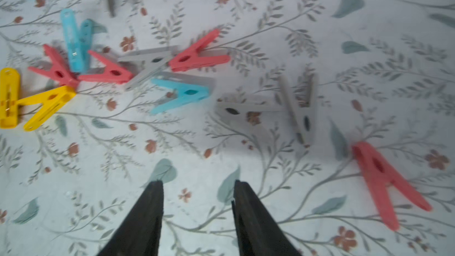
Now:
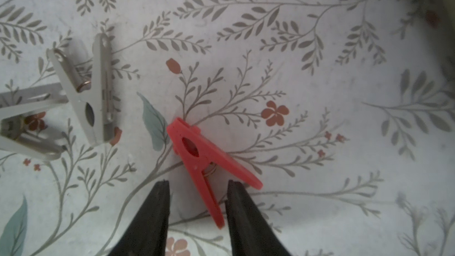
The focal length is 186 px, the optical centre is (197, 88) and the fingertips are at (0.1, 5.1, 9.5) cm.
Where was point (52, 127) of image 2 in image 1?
[264, 123]
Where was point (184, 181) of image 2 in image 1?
[357, 188]
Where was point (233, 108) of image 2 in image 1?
[401, 146]
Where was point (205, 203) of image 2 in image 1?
[377, 208]
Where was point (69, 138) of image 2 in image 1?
[274, 134]
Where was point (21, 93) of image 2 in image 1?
[246, 96]
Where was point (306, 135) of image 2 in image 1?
out of view
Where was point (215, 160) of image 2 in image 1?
[398, 179]
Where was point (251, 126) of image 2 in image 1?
[416, 164]
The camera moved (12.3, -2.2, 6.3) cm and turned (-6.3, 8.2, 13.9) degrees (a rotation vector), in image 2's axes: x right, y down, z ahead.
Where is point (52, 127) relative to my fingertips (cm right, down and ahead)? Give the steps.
Match in image 1: (264, 123)
Lens distortion: small
With the camera's turn undone = (264, 123) rotated by (6.3, -8.2, -13.9) degrees = (239, 88)
Parallax in x = 239 - 52 = 187 px
Pixels from centre = 239 - 197 = 42 px
Depth = (focal length × move right - pixels from centre × move ahead) / parallax = (186 × 12.3 - 42 × 6.3) / 187 = (2287.8 - 264.6) / 187 = 2023.2 / 187 = 10.8 cm
Right of the camera ≈ -8.5 cm
Down from the camera ≈ 2.1 cm
Offset = (right, down, depth) - fingertips = (-8.5, 2.1, 10.8) - (0.1, 5.1, 9.5) = (-8.6, -3.0, 1.3) cm
Is that point where the fingertips would close? no
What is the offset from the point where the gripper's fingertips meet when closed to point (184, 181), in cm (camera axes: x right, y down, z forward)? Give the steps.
Match in image 1: (357, 188)
Lens distortion: small
With the camera's turn undone = (357, 188) rotated by (6.3, -8.2, -13.9) degrees = (325, 123)
Parallax in x = 325 - 184 = 141 px
Pixels from centre = 325 - 197 = 128 px
Depth = (focal length × move right - pixels from centre × move ahead) / parallax = (186 × 12.3 - 128 × 6.3) / 141 = (2287.8 - 806.4) / 141 = 1481.4 / 141 = 10.5 cm
Right of the camera ≈ -0.7 cm
Down from the camera ≈ 4.9 cm
Offset = (right, down, depth) - fingertips = (-0.7, 4.9, 10.5) - (0.1, 5.1, 9.5) = (-0.8, -0.2, 1.0) cm
Is that point where the fingertips would close? maybe
